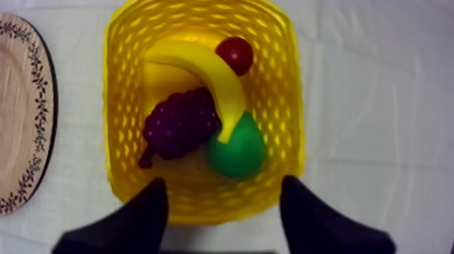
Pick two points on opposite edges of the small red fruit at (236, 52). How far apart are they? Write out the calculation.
Physical span ≈ 4.5 cm
Edges: (224, 40), (250, 66)
Apparent span = √((250 - 224)² + (66 - 40)²) = 37 px
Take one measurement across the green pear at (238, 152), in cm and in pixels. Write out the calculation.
Physical span ≈ 6.4 cm
Edges: (215, 171), (261, 134)
Apparent span = √((261 - 215)² + (171 - 134)²) = 59 px
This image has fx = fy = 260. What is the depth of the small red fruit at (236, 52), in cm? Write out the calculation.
Depth = focal length × physical span / apparent span = 260 × 4.5 / 37 = 31.6 cm
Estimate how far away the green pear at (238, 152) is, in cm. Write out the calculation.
Depth = focal length × physical span / apparent span = 260 × 6.4 / 59 = 28.2 cm
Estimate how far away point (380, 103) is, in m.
0.373
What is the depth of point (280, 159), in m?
0.273
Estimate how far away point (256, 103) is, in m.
0.316
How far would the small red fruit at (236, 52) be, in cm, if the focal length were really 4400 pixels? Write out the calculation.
Depth = focal length × physical span / apparent span = 4400 × 4.5 / 37 = 535.1 cm
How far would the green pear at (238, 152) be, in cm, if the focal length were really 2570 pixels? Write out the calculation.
Depth = focal length × physical span / apparent span = 2570 × 6.4 / 59 = 278.8 cm
